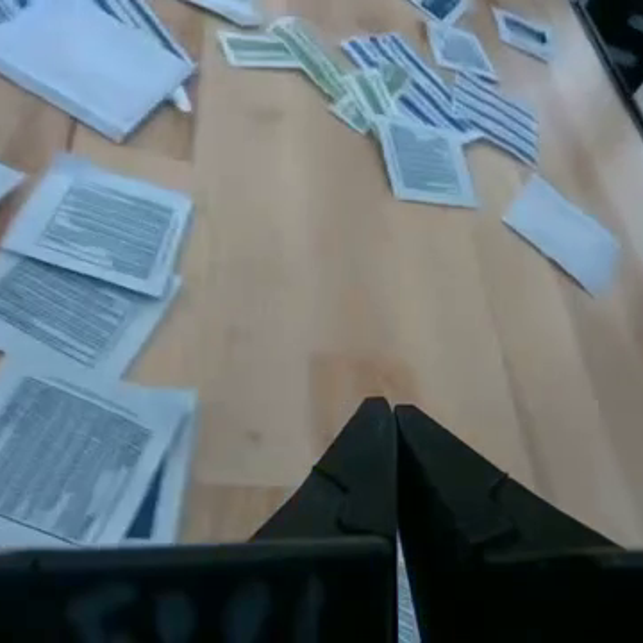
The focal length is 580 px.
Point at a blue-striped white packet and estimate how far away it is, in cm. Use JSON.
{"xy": [506, 124], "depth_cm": 34.5}
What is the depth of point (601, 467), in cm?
22.9
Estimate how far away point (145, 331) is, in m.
0.180
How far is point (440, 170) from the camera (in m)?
0.287
